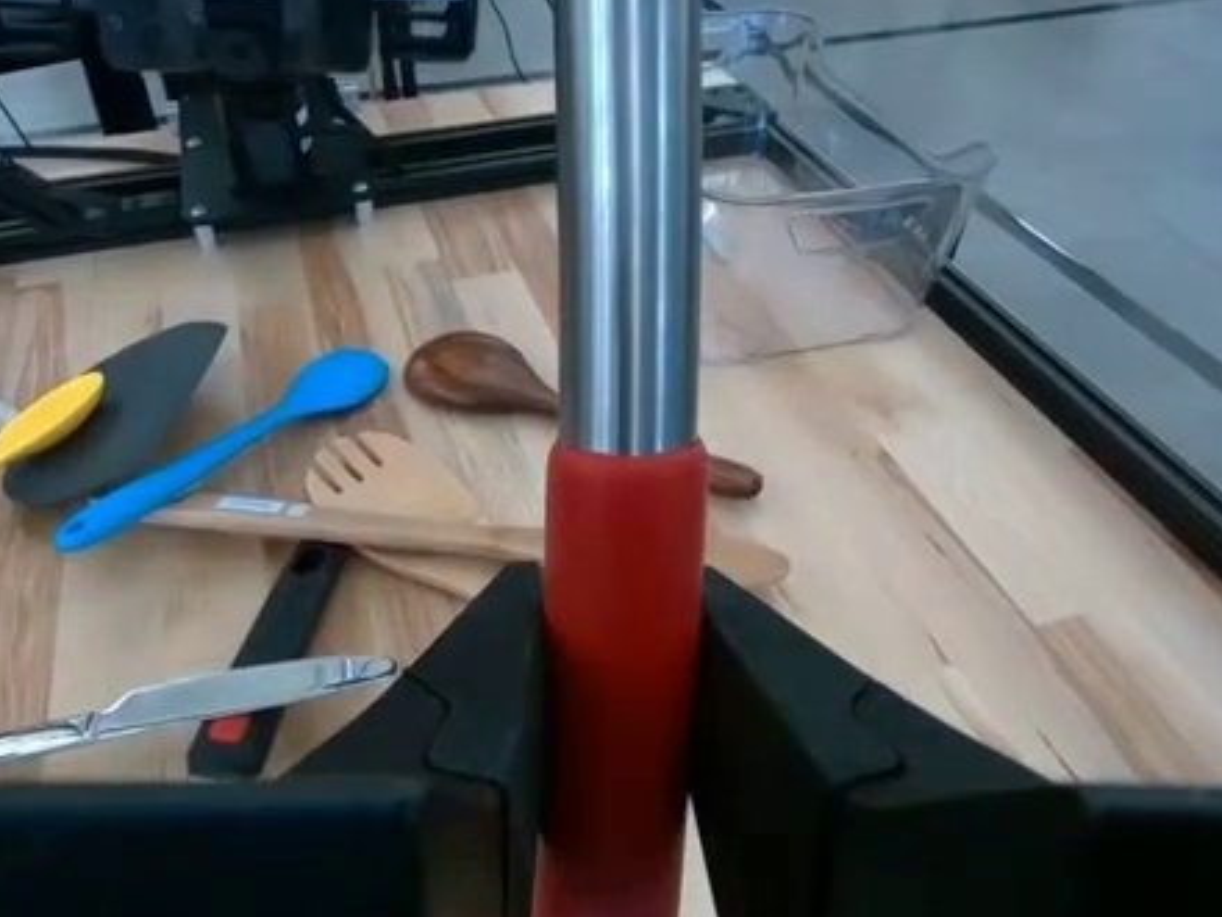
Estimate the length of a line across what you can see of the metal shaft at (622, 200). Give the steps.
Physical span: about 1.3 cm
Endpoints: (559, 200), (698, 200)
Span in the image = 698 - 559 = 139 px
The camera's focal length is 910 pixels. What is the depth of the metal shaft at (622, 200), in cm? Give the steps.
Distance from the camera = focal length * physical span / span in the image = 910 * 1.3 / 139 = 8.5 cm
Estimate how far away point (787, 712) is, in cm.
6.8
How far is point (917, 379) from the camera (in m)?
0.50
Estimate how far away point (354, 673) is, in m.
0.32
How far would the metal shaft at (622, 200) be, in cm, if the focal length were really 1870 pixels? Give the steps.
Distance from the camera = focal length * physical span / span in the image = 1870 * 1.3 / 139 = 17.5 cm
